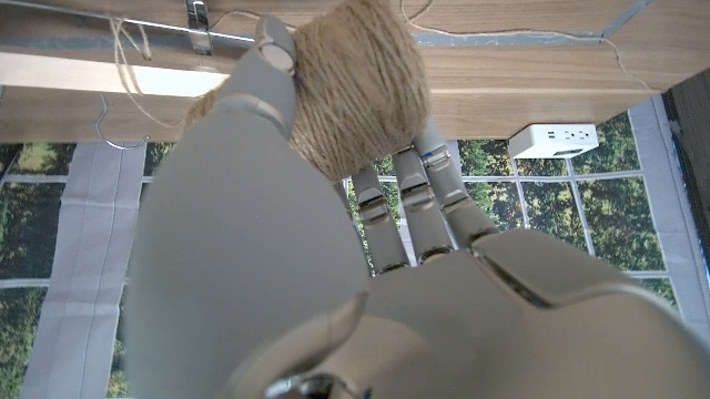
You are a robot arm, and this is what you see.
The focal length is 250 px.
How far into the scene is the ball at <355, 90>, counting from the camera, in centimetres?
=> About 10.1 cm
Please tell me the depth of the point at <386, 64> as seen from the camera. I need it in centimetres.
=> About 9.8 cm
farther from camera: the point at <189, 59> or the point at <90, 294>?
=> The point at <90, 294>
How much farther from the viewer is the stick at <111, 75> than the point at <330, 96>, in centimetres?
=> About 25.4 cm
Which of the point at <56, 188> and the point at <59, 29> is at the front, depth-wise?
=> The point at <59, 29>
